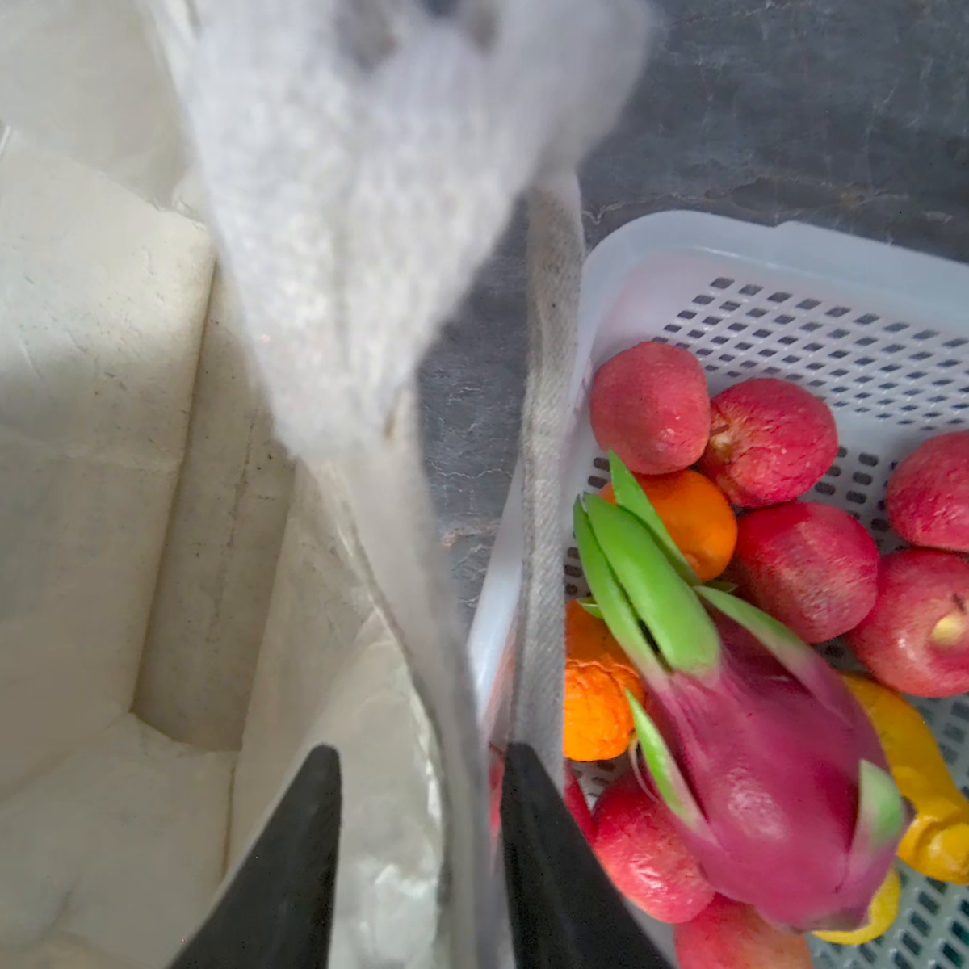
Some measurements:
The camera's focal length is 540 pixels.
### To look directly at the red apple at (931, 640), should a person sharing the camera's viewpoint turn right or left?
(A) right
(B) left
(A) right

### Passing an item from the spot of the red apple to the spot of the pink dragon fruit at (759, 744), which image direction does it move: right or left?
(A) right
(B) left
(B) left

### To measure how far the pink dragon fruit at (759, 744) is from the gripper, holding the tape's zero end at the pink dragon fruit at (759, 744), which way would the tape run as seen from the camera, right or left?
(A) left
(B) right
(A) left

